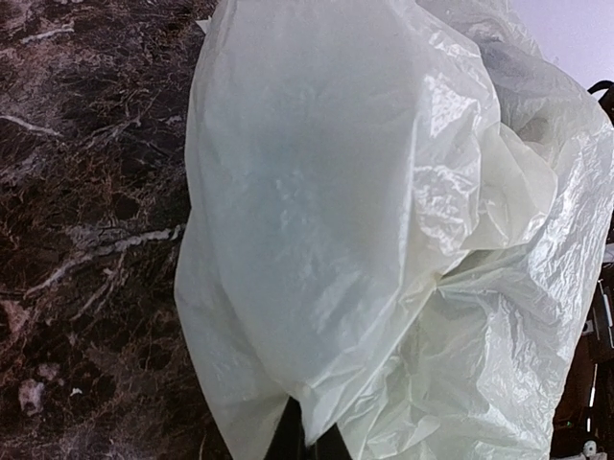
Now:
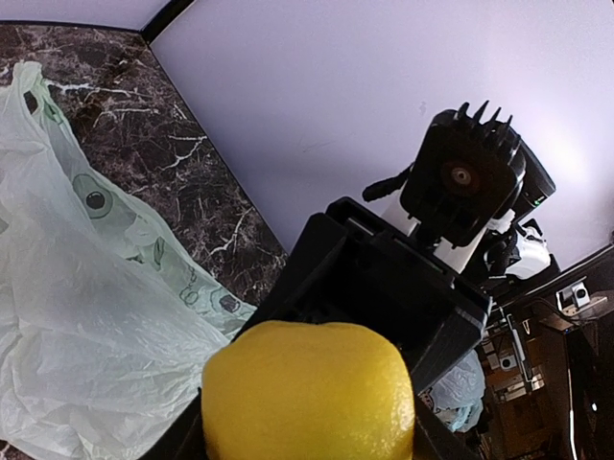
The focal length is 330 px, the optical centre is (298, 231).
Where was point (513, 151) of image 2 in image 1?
moved
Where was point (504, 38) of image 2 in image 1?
out of view
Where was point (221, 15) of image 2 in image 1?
out of view
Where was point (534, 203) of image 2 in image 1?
moved
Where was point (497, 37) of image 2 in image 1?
out of view
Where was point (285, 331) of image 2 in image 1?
moved
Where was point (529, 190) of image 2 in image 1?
moved
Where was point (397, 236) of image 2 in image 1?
moved
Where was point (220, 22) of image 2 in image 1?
out of view
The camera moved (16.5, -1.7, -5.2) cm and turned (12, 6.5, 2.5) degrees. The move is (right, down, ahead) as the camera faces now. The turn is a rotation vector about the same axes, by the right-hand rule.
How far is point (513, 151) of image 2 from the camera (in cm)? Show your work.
Match in image 1: it moved, so can't triangulate
Depth: about 8.9 cm
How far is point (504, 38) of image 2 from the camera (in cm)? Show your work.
Match in image 1: out of view, so can't triangulate
Depth: about 48.3 cm
